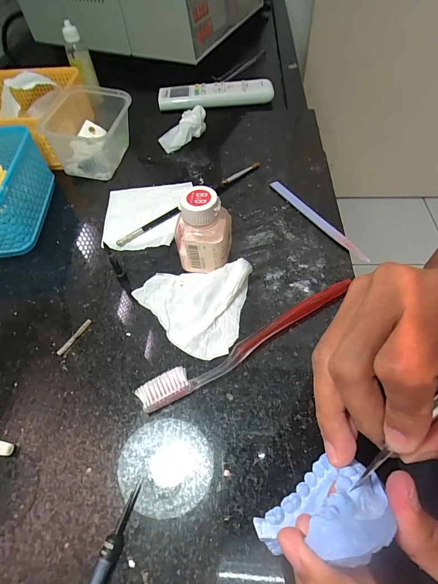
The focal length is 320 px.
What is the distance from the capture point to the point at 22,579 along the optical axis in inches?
7.04

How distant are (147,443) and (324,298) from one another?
170 mm

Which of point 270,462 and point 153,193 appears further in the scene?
point 153,193

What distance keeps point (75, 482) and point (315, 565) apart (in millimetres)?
155

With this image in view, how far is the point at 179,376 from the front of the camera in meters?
0.228

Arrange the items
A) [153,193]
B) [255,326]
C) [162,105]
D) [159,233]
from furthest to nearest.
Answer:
[162,105]
[153,193]
[159,233]
[255,326]

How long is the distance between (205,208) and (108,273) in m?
0.120

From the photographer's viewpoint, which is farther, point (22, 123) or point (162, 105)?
point (162, 105)

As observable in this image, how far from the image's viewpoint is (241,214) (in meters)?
0.335

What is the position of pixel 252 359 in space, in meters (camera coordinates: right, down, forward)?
(0.025, 0.051, 0.244)

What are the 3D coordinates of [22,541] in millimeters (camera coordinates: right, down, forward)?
(-115, 146, 188)

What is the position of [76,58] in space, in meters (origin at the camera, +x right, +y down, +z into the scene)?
(-0.208, -0.339, 0.469)

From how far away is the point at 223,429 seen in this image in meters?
0.217

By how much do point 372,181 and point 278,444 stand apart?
1.435 metres

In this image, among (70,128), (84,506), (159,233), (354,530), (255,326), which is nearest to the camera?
(354,530)

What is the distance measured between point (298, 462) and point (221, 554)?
0.066 metres

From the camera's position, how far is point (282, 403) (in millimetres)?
224

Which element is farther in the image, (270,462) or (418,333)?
(270,462)

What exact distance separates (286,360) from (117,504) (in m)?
0.144

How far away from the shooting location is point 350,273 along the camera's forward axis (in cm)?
28.4

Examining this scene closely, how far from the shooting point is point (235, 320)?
0.866ft

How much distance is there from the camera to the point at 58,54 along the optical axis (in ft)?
2.022

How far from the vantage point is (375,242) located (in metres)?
1.579
